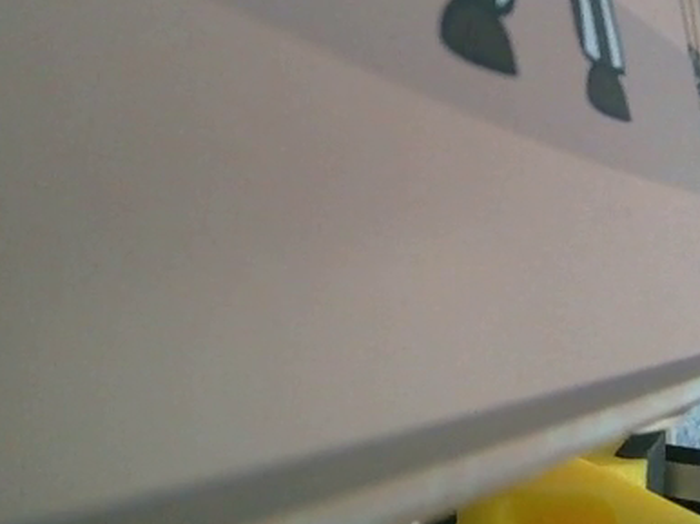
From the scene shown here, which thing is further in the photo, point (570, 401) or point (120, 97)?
point (570, 401)

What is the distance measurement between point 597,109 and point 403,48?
3.7cm

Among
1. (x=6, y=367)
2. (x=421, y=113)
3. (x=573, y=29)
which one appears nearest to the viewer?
(x=6, y=367)

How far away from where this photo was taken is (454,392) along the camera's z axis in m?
0.063

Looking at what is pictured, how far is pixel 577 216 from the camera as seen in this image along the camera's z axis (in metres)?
0.082

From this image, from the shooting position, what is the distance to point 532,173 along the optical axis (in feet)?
0.248

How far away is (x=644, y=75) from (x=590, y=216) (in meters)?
0.030

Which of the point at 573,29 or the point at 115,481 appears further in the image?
the point at 573,29

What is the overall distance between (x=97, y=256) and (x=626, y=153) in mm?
73

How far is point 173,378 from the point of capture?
46 mm

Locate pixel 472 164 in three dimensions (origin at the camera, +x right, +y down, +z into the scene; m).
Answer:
(0.012, -0.010, 0.068)

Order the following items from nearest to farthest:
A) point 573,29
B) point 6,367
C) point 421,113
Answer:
point 6,367 → point 421,113 → point 573,29

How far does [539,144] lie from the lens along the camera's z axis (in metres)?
0.077

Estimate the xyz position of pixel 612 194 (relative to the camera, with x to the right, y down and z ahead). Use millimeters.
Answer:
(33, -9, 88)

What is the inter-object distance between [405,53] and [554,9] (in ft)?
0.100

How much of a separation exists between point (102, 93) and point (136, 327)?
14 mm

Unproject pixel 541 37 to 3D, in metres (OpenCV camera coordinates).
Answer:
(0.022, -0.026, 0.080)

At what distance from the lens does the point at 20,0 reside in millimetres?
41

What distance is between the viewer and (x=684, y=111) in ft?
0.357

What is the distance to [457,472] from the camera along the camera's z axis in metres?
0.063

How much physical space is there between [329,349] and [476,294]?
18 mm

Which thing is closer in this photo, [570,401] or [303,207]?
[303,207]

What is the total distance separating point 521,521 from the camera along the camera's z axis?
73 millimetres
